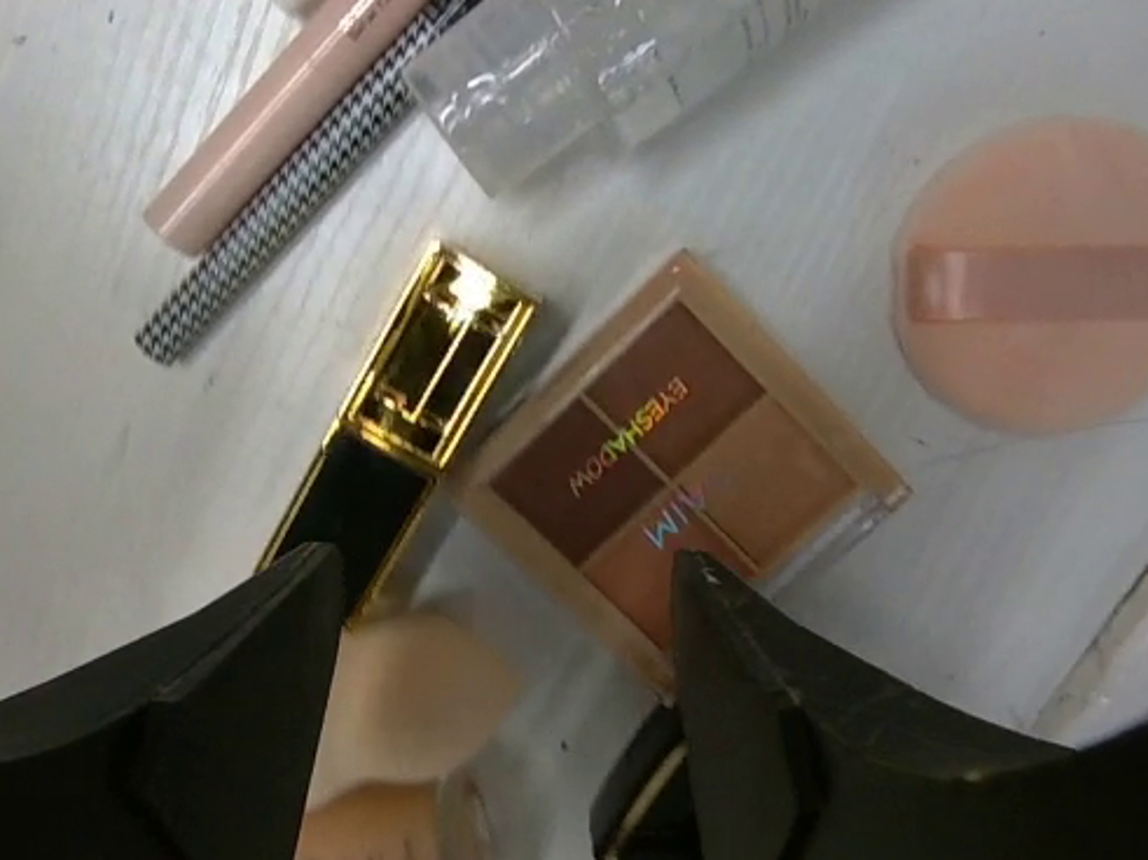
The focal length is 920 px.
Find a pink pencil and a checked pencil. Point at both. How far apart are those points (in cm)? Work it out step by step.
Pink pencil: at (328, 73), depth ~ 17.2 cm
Checked pencil: at (309, 164), depth ~ 17.7 cm
Offset in the image plane ~ 1.6 cm
Depth offset = 17.7 - 17.2 = 0.5 cm
Total distance = sqrt(offset in the image plane**2 + depth offset**2) = sqrt(1.6**2 + 0.5**2) = 1.7 cm
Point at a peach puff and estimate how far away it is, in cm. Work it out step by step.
Location: (1055, 272)
Opposite edges: (1054, 120), (1054, 431)
Span in the image = 431 - 120 = 311 px
Real span ~ 5.9 cm
Depth = focal length * real span / span in the image = 920 * 5.9 / 311 = 17.5 cm
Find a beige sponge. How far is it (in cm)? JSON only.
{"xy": [417, 692], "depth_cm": 17.6}
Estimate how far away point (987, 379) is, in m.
0.178
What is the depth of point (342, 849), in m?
0.180
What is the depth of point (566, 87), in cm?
15.0
